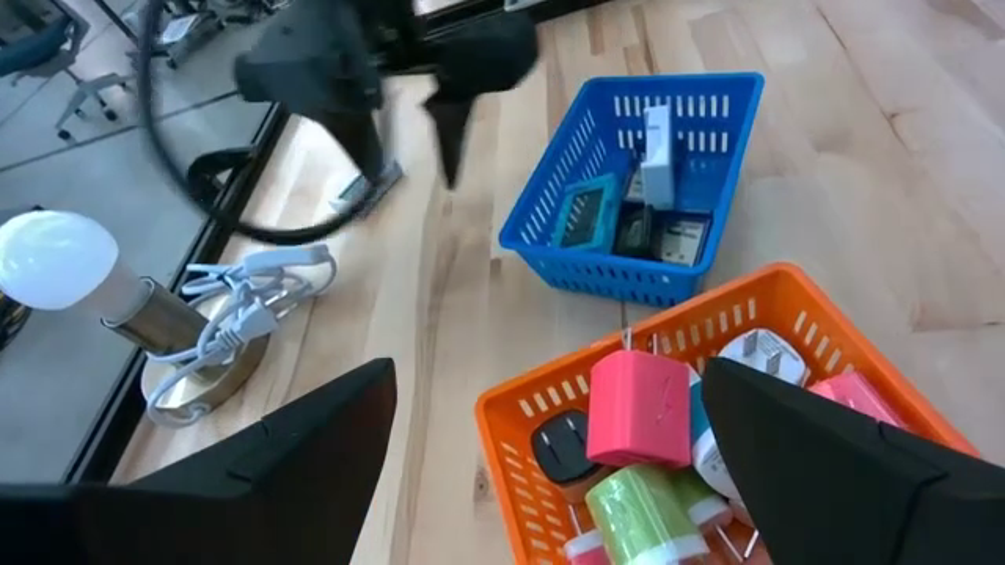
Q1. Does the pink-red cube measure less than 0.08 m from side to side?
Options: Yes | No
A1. Yes

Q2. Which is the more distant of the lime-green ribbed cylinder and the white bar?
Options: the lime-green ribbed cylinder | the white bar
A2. the white bar

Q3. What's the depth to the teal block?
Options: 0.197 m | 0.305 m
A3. 0.305 m

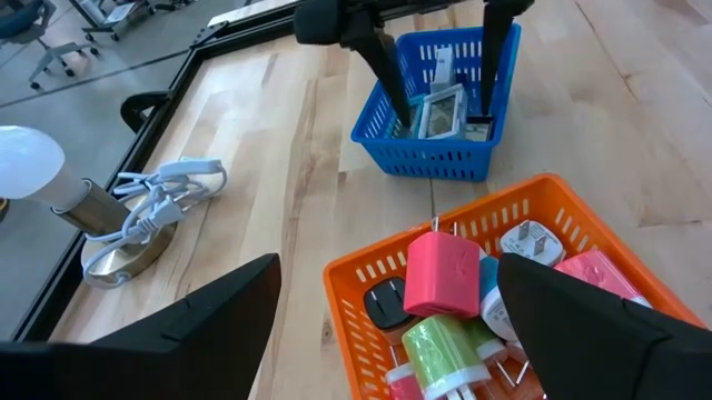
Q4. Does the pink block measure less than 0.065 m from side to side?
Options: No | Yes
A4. Yes

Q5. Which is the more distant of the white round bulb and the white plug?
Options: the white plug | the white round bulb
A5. the white round bulb

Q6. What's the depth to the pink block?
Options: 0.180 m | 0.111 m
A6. 0.180 m

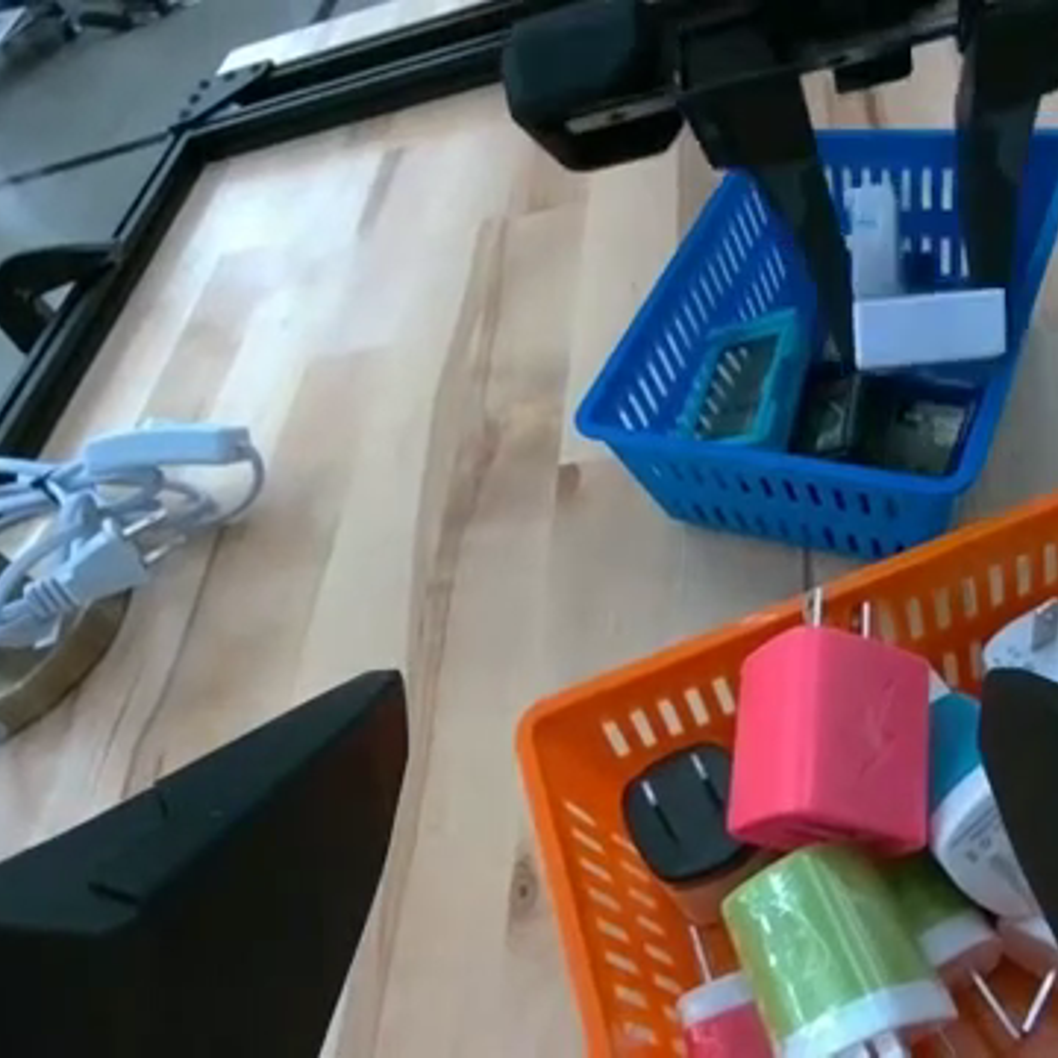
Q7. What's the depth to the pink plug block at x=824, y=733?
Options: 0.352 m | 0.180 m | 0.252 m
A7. 0.180 m

